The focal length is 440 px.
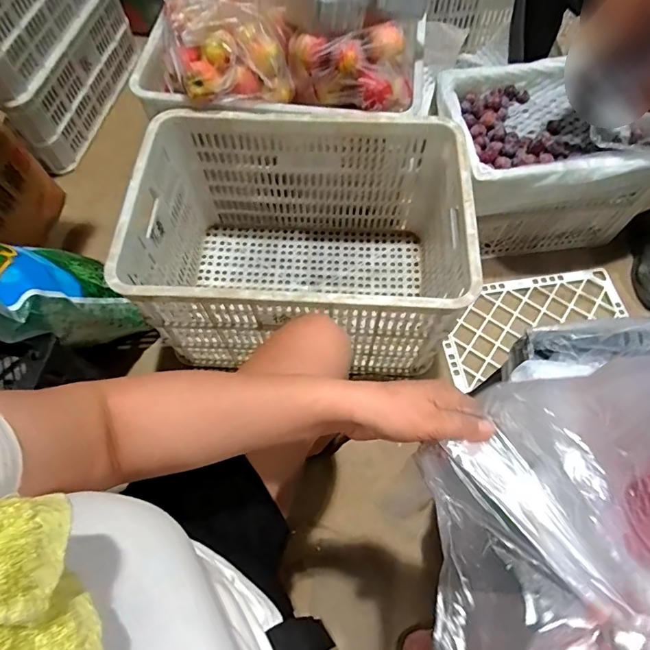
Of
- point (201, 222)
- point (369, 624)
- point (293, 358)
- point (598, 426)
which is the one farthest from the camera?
point (201, 222)

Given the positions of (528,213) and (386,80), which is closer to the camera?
(386,80)

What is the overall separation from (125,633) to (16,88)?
1255 millimetres

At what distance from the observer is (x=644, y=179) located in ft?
2.98

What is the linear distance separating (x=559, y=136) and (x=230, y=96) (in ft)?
2.31

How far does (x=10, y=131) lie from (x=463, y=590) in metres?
1.24

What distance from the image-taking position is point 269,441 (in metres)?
0.38

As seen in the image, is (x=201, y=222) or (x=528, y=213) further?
(x=201, y=222)

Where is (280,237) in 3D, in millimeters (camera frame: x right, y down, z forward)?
(-119, -231, 1157)

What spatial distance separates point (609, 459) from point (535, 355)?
0.19 metres

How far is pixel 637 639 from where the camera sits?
281mm

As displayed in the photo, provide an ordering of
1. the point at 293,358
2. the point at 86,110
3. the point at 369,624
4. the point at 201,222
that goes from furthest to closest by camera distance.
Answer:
the point at 86,110 → the point at 201,222 → the point at 369,624 → the point at 293,358

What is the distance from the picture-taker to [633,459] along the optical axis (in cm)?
29.5

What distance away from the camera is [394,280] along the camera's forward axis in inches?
43.44

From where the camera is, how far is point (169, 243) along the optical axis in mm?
952

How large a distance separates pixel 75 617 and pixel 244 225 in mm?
1053

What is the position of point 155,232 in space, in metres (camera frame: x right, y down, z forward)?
(-0.334, -0.181, 0.859)

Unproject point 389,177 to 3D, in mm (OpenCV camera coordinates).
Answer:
(145, -334, 992)

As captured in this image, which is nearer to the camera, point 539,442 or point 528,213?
point 539,442

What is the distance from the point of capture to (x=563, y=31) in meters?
1.31

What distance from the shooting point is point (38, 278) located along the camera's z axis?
0.72 meters

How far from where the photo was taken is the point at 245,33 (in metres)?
0.84

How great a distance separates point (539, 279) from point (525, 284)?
4.0 centimetres
